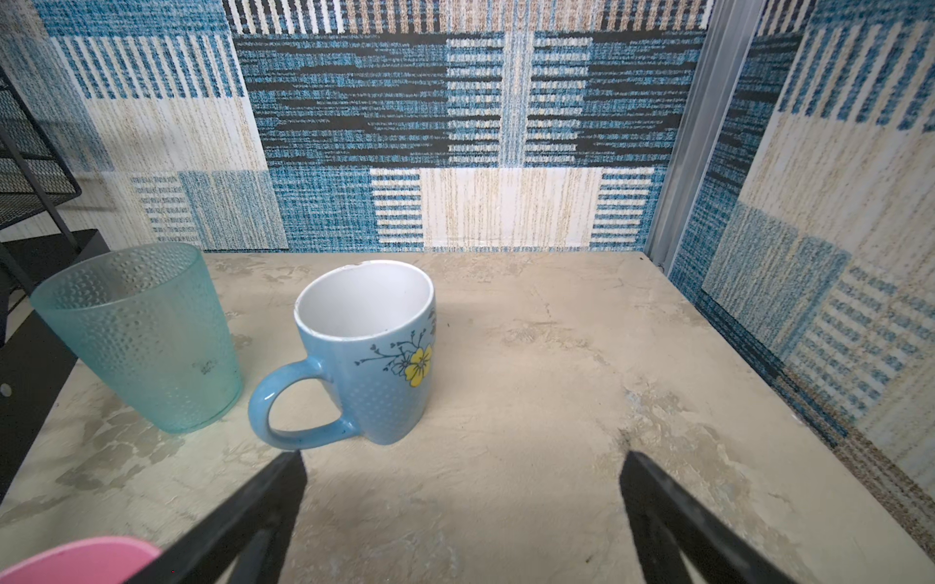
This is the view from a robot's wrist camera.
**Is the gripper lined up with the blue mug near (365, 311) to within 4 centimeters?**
No

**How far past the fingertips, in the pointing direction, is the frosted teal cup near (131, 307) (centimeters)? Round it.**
10 centimeters forward.

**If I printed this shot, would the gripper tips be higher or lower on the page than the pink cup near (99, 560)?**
The gripper tips are higher in the shot.

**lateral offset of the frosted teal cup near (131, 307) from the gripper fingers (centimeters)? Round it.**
It comes to 19 centimeters to the left.

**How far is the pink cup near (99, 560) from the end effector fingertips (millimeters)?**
Around 135 millimeters, I'd say.

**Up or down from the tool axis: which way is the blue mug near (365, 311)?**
It's down.

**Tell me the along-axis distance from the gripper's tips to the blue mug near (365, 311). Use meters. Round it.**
Looks like 0.15 meters.

